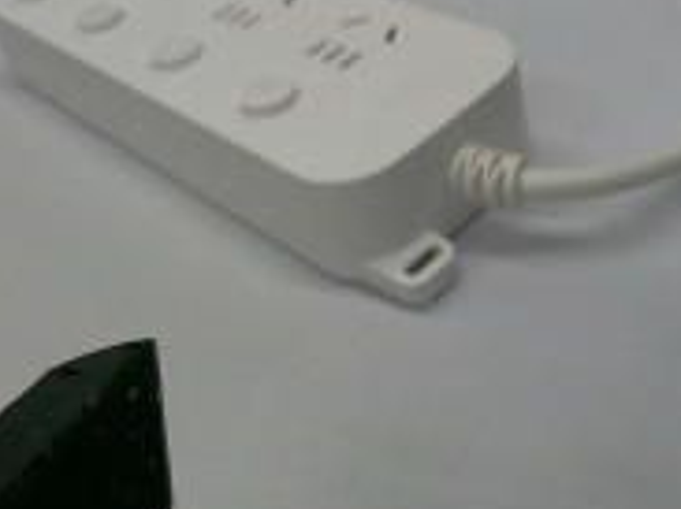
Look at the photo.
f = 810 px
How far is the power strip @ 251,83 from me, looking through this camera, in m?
About 0.212 meters.
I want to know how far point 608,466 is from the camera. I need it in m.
About 0.151 meters.
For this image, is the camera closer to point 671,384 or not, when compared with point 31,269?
Yep.
